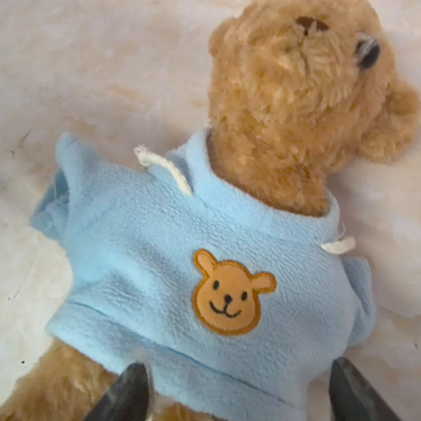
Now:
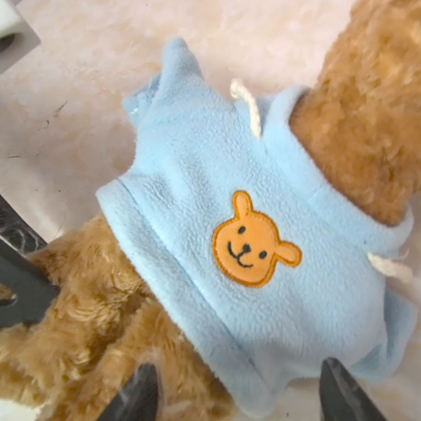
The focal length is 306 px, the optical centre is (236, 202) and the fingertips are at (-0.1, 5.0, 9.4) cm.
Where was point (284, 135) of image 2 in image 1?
[213, 182]
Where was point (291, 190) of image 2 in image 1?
[242, 228]
